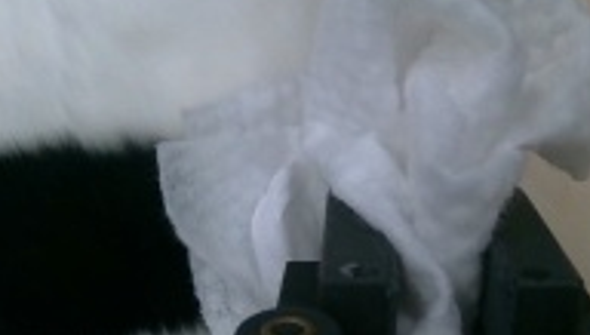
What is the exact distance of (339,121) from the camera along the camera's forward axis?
93mm

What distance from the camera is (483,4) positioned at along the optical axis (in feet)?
0.275

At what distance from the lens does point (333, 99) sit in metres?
0.093

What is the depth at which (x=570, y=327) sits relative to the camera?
0.072 meters

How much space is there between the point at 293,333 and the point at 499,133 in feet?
0.119

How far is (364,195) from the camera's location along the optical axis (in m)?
0.089

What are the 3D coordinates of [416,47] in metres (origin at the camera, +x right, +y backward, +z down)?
(0.016, -0.088, -0.016)

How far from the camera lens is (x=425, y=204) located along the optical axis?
3.34 inches

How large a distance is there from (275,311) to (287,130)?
32 millimetres

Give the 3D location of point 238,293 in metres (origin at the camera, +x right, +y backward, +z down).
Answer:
(-0.008, -0.099, 0.019)

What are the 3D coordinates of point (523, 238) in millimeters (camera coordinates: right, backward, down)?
(30, -84, 9)

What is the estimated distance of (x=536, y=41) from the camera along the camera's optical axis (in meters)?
0.086

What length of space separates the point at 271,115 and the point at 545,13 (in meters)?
0.041

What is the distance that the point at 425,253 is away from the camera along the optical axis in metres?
0.086

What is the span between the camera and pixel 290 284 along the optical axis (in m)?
0.086

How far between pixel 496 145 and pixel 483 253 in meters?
0.014
